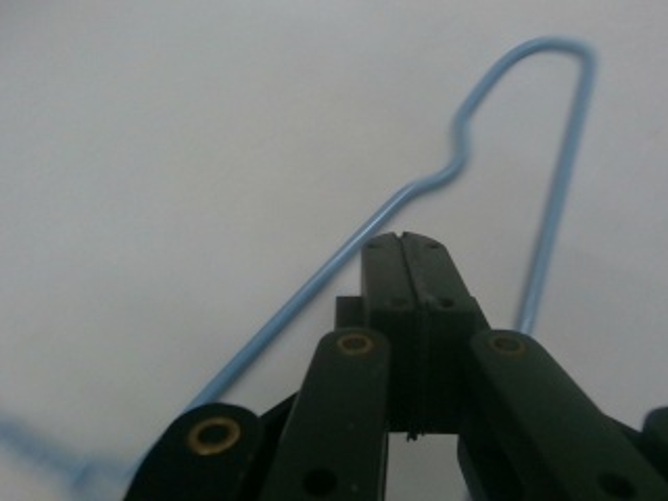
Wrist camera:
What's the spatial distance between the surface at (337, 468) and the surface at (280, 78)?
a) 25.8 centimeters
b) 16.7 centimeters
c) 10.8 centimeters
b)
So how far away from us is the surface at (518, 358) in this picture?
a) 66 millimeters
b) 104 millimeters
a)
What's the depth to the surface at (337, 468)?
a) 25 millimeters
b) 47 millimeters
b)
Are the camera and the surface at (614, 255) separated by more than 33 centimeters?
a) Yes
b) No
b)
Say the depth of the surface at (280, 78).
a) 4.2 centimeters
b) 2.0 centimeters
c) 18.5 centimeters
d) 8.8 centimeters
c)
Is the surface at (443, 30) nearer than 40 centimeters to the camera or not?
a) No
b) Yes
b)
